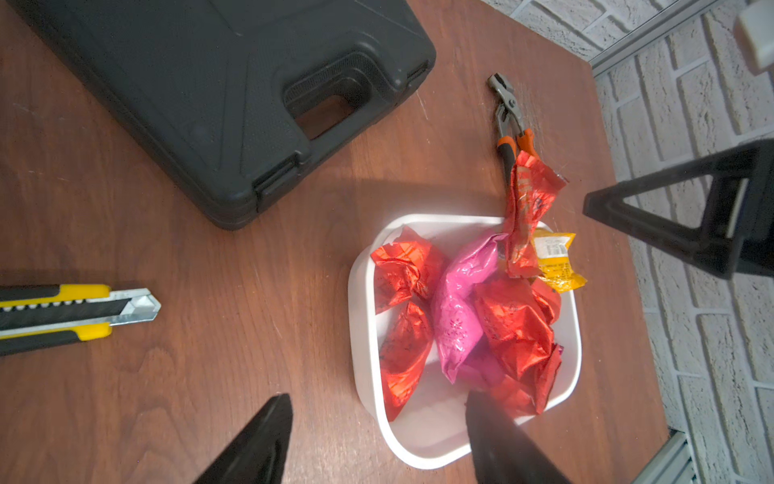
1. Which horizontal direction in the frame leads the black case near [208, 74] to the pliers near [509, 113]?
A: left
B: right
B
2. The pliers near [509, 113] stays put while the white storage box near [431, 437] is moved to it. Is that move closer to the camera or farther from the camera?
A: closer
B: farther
B
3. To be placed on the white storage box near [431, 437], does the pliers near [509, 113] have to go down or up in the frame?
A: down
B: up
A
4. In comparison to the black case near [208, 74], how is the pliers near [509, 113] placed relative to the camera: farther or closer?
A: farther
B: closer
A
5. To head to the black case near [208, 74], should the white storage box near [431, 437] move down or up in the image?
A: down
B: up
B
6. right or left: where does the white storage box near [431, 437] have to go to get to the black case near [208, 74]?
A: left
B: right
A
